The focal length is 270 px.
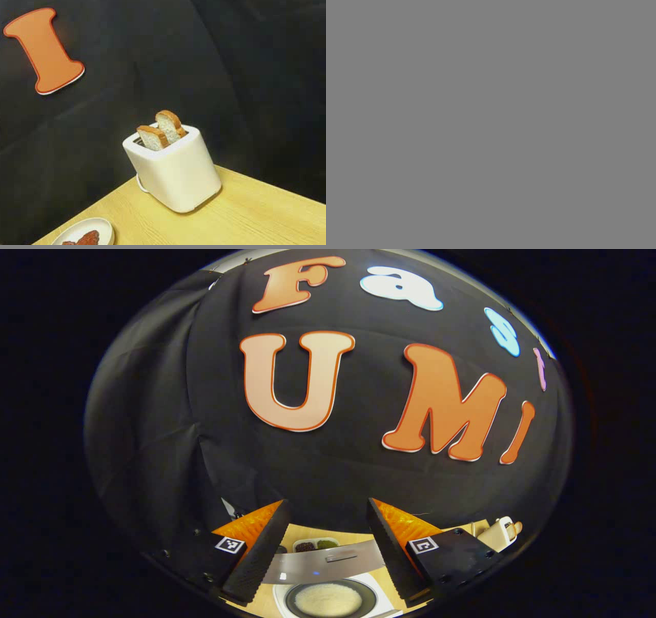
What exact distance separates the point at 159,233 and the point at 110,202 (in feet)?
0.86

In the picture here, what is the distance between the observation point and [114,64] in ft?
2.68

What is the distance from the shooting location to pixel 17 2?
0.66 m

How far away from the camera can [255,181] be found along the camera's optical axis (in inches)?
19.92

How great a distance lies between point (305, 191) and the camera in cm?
87.2

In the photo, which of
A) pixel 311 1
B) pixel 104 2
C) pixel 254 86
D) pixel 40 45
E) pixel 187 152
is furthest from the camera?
pixel 254 86

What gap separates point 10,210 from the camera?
2.256 ft

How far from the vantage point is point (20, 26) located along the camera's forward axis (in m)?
0.68

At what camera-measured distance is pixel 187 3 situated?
882mm

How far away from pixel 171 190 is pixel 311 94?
1.785ft

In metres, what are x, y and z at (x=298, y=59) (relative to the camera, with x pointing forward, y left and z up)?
(0.692, -0.390, 0.225)

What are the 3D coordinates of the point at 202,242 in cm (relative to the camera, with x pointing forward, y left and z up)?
(40.4, -6.9, -22.7)

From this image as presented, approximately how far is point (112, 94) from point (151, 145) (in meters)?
0.37

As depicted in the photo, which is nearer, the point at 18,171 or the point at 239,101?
the point at 18,171

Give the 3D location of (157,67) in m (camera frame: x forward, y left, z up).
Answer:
(0.871, 0.016, 0.208)

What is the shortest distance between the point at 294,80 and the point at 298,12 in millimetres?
239

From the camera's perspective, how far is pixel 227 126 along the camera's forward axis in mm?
990

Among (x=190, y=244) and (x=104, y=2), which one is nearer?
(x=190, y=244)

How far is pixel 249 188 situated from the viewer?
0.49 meters

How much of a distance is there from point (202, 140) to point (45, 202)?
0.56m

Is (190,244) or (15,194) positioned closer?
(190,244)

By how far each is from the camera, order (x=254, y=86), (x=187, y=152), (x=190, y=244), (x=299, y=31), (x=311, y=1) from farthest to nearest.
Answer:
(x=254, y=86) > (x=299, y=31) > (x=311, y=1) > (x=187, y=152) > (x=190, y=244)

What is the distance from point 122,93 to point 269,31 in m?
0.51
